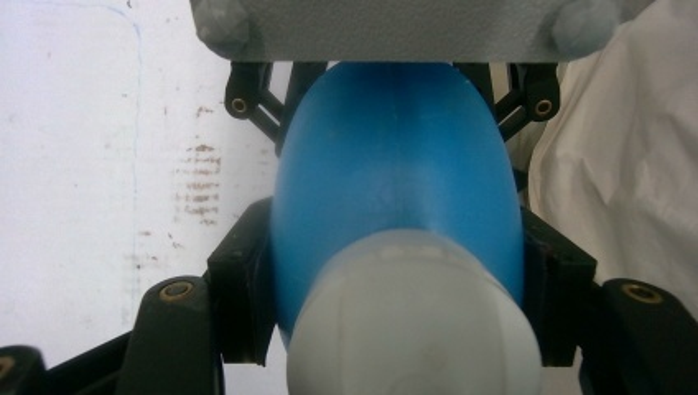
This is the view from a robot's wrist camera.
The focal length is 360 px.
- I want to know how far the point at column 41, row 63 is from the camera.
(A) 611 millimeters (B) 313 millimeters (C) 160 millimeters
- B
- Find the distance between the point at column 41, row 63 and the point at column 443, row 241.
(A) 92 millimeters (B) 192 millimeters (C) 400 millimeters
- C
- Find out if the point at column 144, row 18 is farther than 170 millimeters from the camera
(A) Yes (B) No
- A
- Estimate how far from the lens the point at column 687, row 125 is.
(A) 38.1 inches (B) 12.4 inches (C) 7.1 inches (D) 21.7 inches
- B
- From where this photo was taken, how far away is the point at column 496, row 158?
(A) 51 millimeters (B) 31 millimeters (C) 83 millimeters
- C
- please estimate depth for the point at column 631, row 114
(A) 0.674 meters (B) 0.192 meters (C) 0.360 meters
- C
